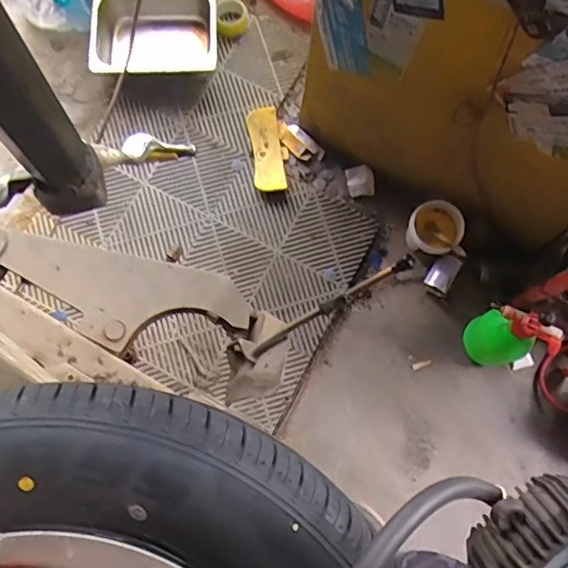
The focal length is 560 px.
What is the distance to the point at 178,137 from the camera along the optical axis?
1561 mm

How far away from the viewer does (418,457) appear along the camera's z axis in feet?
4.163

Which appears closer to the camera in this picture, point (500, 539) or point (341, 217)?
point (500, 539)

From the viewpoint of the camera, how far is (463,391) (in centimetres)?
131.8

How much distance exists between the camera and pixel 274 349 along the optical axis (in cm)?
98.9

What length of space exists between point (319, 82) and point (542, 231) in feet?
2.150

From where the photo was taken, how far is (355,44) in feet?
3.901

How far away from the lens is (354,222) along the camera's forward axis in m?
1.432

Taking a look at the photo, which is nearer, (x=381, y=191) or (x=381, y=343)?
(x=381, y=343)

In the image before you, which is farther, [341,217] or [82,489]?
[341,217]

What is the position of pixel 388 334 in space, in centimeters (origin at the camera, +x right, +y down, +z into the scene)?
(25.7, 12.3, 136.2)

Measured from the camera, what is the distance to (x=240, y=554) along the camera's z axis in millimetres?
409

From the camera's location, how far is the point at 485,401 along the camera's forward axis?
1.315 metres

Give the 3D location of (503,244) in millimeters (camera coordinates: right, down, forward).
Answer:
(574, -103, 1456)

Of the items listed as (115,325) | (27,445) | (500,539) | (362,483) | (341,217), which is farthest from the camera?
(341,217)

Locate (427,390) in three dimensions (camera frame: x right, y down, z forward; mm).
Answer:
(341, 253, 1323)

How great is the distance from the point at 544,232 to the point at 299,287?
24.12 inches

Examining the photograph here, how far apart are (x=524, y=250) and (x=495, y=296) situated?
170 mm

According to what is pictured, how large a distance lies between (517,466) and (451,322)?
13.88 inches

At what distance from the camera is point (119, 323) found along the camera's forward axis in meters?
1.030

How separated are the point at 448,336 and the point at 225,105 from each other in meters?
0.889

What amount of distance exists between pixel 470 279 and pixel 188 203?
74.2 cm

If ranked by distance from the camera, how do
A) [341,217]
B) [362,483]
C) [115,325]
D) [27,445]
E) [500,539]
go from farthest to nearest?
[341,217]
[362,483]
[115,325]
[27,445]
[500,539]
